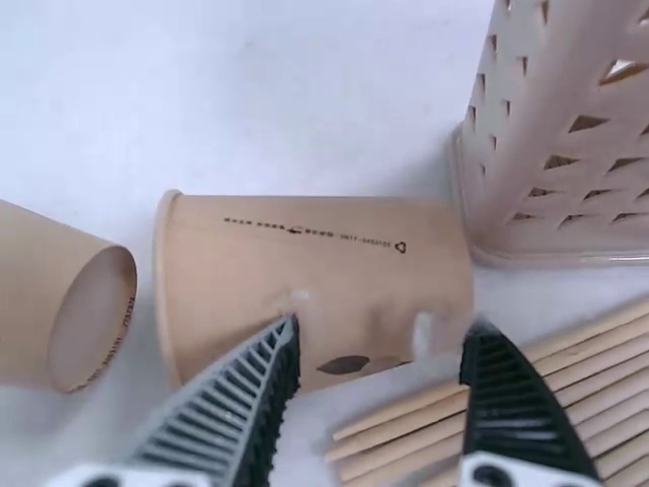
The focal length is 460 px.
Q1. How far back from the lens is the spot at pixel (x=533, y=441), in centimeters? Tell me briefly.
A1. The spot at pixel (x=533, y=441) sits 8.4 cm from the camera.

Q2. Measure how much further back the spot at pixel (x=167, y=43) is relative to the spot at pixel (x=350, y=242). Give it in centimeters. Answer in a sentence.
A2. The depth gap between the spot at pixel (x=350, y=242) and the farther spot at pixel (x=167, y=43) is 11.5 cm.

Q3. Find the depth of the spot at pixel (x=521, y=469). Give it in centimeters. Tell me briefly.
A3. The spot at pixel (x=521, y=469) sits 7.5 cm from the camera.

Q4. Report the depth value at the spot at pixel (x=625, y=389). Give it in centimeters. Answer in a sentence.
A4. The estimated depth of the spot at pixel (x=625, y=389) from the camera is 15.8 cm.

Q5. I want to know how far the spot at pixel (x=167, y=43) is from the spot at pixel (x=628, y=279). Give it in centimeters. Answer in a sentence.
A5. distance from the spot at pixel (x=167, y=43) to the spot at pixel (x=628, y=279) is roughly 23.6 cm

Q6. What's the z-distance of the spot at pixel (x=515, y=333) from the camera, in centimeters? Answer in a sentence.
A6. The spot at pixel (x=515, y=333) lies at roughly 17.0 cm from the camera.

